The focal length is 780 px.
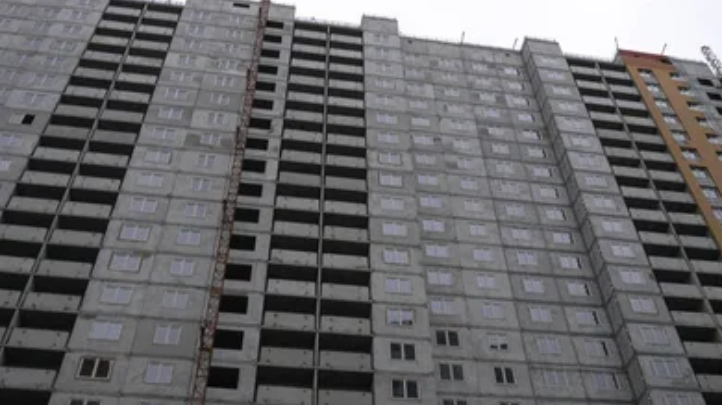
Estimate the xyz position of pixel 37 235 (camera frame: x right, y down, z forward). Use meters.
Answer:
(-22.61, 2.36, 55.45)

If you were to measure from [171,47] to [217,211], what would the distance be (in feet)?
82.4

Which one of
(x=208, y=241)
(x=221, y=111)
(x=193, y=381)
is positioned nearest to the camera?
(x=193, y=381)

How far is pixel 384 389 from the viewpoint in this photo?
48.4 m

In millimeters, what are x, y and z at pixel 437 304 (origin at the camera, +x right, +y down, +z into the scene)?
(5680, 7522, 57014)

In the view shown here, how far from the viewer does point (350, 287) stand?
5502cm

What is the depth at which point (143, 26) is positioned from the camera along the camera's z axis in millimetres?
80291

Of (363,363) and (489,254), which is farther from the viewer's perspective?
(489,254)

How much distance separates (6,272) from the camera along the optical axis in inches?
2062

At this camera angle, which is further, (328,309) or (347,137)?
(347,137)

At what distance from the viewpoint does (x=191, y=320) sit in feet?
165

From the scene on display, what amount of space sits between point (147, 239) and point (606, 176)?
40339mm

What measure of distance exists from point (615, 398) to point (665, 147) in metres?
31.7

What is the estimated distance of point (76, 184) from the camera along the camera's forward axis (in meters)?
59.8

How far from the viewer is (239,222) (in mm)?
58875

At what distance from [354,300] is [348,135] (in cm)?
2046

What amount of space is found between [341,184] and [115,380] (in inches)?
982

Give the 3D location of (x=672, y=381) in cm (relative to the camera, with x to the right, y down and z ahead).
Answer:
(2138, 1229, 5204)

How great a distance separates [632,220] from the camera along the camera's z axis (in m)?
65.4

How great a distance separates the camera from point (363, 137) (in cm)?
6967

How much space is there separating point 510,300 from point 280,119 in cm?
2607

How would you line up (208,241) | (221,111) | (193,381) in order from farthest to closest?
(221,111)
(208,241)
(193,381)

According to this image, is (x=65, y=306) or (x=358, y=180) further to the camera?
(x=358, y=180)
